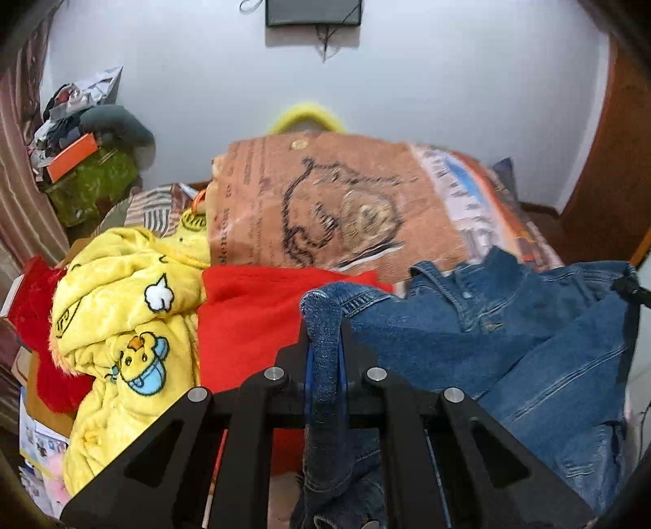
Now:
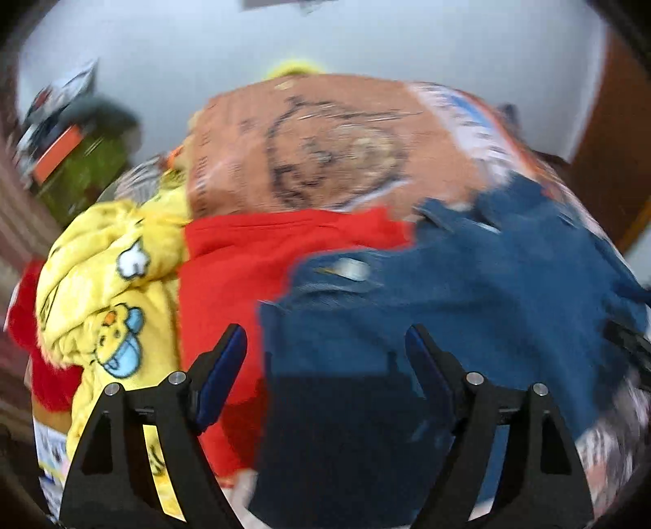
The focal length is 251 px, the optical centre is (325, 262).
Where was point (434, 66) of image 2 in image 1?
[438, 120]
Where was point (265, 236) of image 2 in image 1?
[277, 290]
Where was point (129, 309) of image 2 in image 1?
[156, 338]
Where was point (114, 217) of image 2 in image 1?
[133, 243]
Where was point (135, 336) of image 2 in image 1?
[161, 361]
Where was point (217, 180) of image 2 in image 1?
[237, 233]
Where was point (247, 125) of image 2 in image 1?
[266, 184]
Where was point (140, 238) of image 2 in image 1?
[165, 275]
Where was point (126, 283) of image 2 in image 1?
[153, 315]
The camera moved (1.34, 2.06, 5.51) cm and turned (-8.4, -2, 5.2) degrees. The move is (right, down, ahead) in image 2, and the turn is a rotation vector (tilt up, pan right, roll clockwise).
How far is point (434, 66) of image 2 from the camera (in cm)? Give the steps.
Same point in image 1: (438, 120)
Lens distortion: too large to triangulate
Estimated depth ≈ 84.6 cm
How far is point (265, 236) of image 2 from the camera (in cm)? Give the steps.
Same point in image 1: (277, 290)
Lens distortion: small
Corrected for the turn = (277, 290) rotated by (8.4, 2, -5.2) degrees = (287, 257)
Disparity in x = 287 − 265 = 22 px
Pixels from centre = 287 − 325 = -38 px
Depth = (focal length × move right − pixels from centre × move ahead) / disparity = (251 × 1.34 − (-38) × 5.51) / 22 = (336.34 − (-209.38)) / 22 = 545.72 / 22 = 24.8 cm
